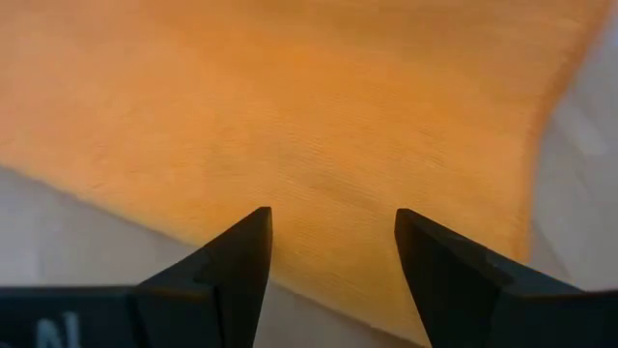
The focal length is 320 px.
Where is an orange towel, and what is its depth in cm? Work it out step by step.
Location: (335, 110)
Edge pixels: (21, 171), (530, 171)
Size in pixels = 530 − 21 = 509 px
Real size ≈ 22.7 cm
Depth = focal length × real size / size in pixels = 320 × 22.7 / 509 = 14.3 cm
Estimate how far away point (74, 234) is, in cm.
13.3
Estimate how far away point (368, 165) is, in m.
0.133
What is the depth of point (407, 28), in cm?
15.8
